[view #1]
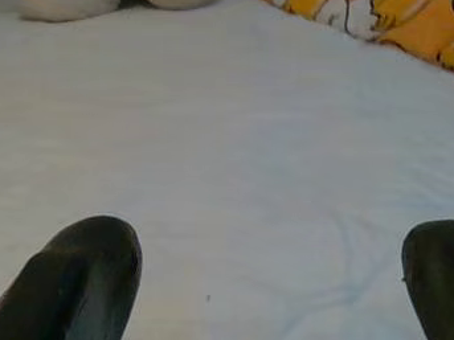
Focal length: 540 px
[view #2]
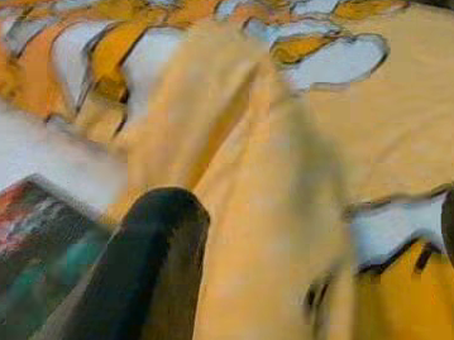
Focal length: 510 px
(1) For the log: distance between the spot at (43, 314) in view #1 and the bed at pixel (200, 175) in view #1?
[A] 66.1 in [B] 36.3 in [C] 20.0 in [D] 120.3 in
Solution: C
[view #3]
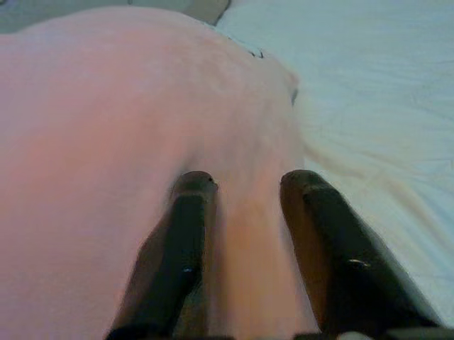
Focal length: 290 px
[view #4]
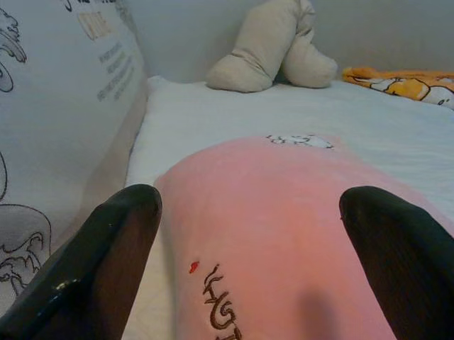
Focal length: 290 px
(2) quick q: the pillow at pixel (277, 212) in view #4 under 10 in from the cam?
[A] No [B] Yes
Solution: B
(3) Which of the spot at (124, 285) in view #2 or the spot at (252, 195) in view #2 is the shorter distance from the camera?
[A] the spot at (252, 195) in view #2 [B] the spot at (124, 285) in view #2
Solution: B
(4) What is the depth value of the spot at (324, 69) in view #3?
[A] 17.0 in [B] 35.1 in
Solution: A
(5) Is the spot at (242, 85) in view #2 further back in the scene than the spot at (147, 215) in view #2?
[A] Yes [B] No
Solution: A
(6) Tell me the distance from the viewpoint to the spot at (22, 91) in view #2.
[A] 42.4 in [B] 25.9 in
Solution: B
